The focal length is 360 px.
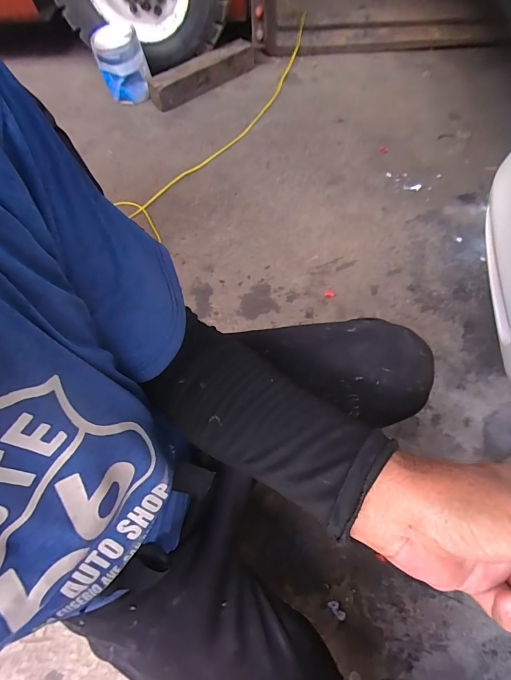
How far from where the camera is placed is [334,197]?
1.13 meters

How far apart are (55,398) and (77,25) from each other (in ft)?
5.84

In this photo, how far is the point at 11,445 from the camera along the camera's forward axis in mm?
174

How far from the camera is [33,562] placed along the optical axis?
0.670 ft

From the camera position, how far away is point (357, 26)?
1.57 m

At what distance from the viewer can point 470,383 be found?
2.653 ft

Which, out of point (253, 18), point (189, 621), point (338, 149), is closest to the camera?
point (189, 621)

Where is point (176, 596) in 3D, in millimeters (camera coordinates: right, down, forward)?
(-90, 292, 413)

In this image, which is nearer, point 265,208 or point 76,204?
point 76,204

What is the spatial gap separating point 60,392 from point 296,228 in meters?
0.96

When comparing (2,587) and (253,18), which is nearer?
(2,587)

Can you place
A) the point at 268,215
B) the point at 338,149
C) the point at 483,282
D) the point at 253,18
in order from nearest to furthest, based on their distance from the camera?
1. the point at 483,282
2. the point at 268,215
3. the point at 338,149
4. the point at 253,18

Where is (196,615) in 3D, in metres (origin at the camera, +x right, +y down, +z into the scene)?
(-0.065, 0.305, 0.401)

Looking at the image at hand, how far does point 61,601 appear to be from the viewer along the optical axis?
0.28 metres

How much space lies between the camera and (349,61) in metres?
1.43

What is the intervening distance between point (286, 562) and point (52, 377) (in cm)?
63.2

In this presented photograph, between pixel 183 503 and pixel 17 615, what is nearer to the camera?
pixel 17 615

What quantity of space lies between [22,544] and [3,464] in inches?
2.21

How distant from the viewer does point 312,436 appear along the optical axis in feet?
0.79

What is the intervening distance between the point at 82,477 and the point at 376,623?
63.9 cm

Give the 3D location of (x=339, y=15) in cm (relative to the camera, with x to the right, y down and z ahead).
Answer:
(37.7, -145.6, 162.7)

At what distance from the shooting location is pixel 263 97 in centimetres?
142.5

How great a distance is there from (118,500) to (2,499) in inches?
3.81
